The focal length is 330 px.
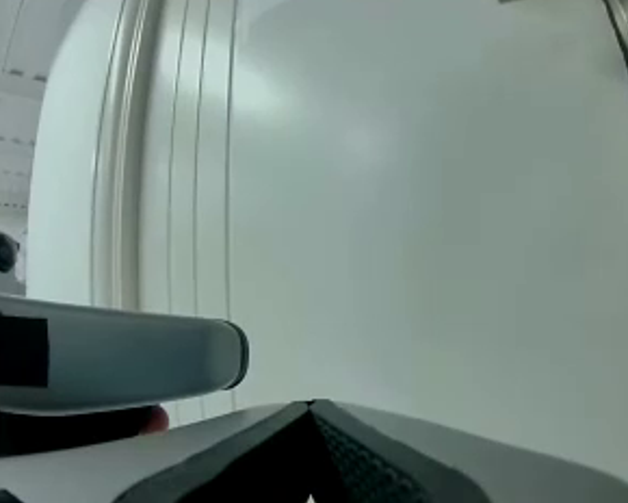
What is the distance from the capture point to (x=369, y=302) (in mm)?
289

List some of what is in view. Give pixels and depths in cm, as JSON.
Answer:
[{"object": "white door", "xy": [438, 256], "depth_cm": 25.2}]

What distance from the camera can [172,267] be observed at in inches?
19.46

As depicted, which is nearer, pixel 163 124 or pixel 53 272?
pixel 163 124

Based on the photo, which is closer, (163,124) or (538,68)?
(538,68)

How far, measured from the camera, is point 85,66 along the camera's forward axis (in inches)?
32.99

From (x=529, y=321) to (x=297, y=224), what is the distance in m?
0.232

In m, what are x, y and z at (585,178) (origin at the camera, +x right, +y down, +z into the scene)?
(0.191, -0.050, 0.187)

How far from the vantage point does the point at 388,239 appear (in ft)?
0.915

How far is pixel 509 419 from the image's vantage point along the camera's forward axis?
0.700ft

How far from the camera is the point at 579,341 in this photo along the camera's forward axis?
18.8 cm

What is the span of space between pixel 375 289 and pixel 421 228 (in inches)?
2.63

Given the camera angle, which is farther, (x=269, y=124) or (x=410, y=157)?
(x=269, y=124)

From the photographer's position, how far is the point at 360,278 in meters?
0.295

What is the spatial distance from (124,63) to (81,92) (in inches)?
15.45

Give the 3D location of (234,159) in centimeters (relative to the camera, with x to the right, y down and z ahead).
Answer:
(-10.3, -11.9, 40.6)

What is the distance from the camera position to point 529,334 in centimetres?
20.9

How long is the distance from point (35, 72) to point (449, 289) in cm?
267.2
